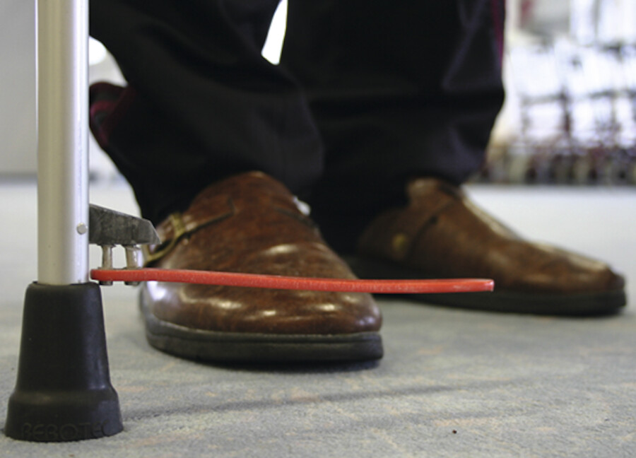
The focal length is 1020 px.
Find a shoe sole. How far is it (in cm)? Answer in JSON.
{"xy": [497, 297], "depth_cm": 70.3}
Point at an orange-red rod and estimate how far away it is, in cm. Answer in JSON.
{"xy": [294, 280], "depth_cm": 41.5}
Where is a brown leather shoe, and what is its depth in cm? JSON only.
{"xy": [482, 254], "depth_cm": 71.7}
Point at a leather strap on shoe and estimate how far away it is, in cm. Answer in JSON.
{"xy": [182, 230], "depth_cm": 58.0}
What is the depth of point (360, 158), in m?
0.775
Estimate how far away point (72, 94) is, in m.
0.386
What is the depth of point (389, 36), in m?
0.780
